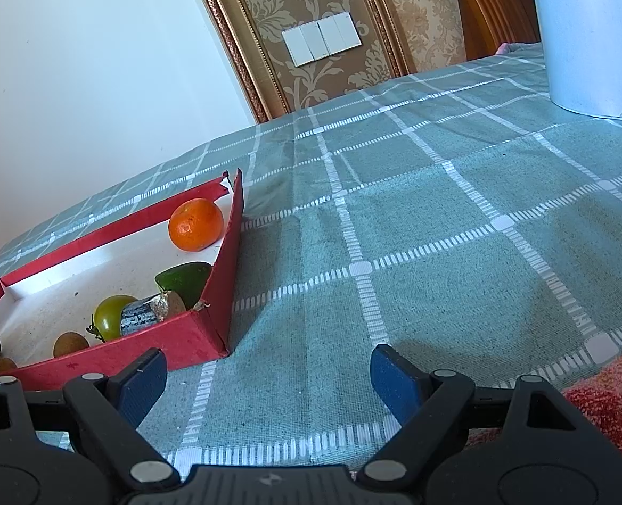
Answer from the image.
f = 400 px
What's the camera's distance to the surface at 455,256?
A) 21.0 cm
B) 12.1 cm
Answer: A
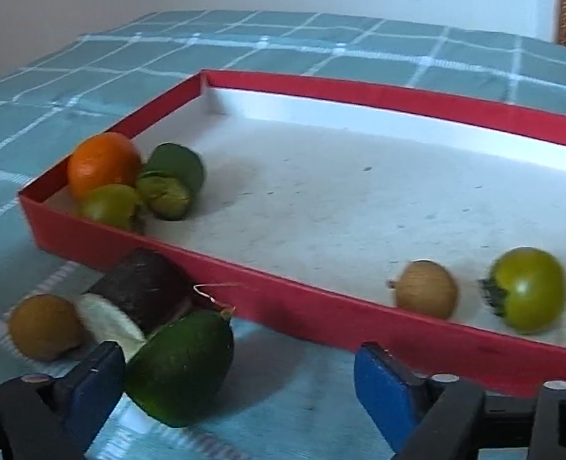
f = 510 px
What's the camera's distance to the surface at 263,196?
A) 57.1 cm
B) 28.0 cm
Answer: B
